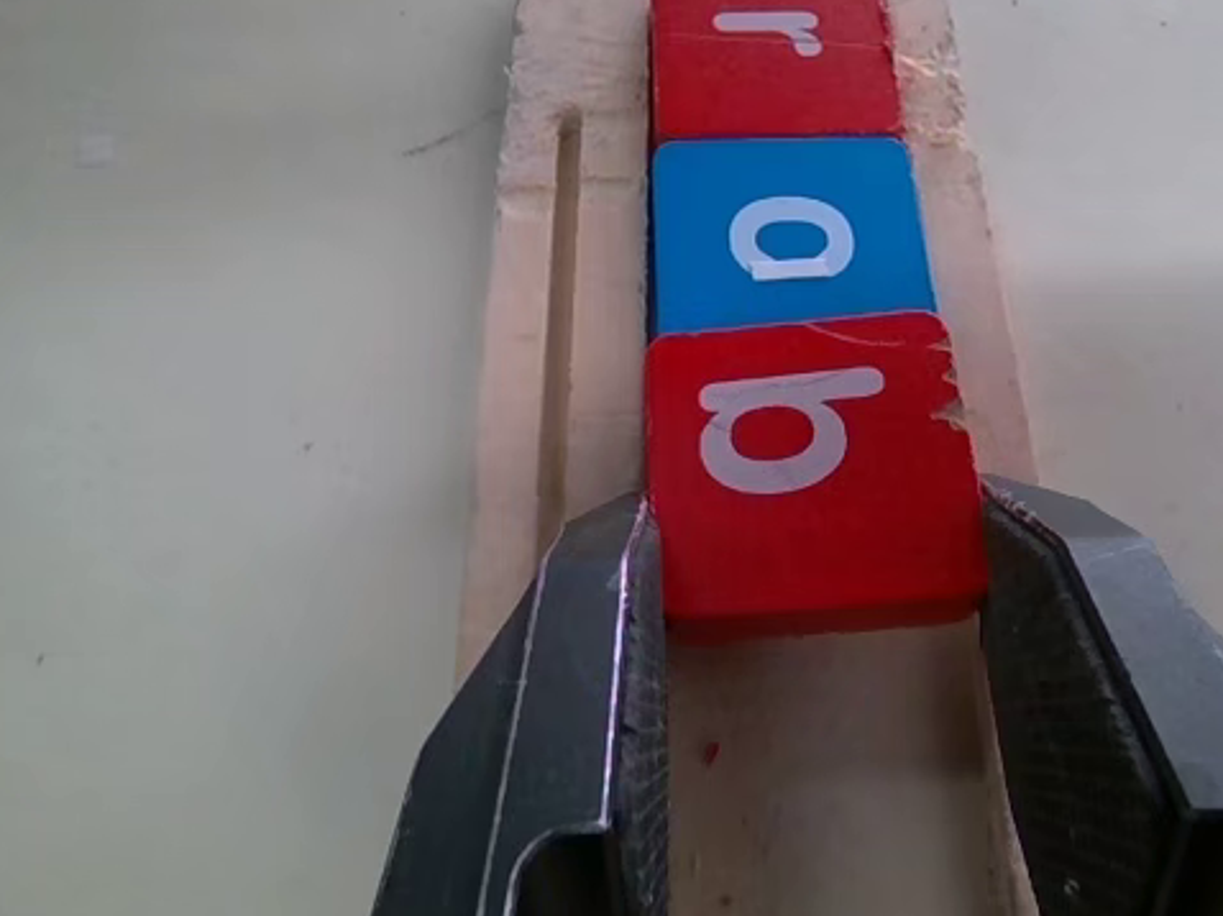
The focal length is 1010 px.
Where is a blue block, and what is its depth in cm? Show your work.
Location: (779, 231)
Edges: (654, 239), (919, 218)
Apparent size = sqrt((919 - 654)**2 + (239 - 218)**2) = 266 px
Physical size ~ 2.9 cm
Depth = focal length * physical size / apparent size = 1010 * 2.9 / 266 = 11.0 cm
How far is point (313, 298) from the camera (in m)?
0.122
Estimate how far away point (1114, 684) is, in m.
0.065
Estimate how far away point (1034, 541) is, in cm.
8.1
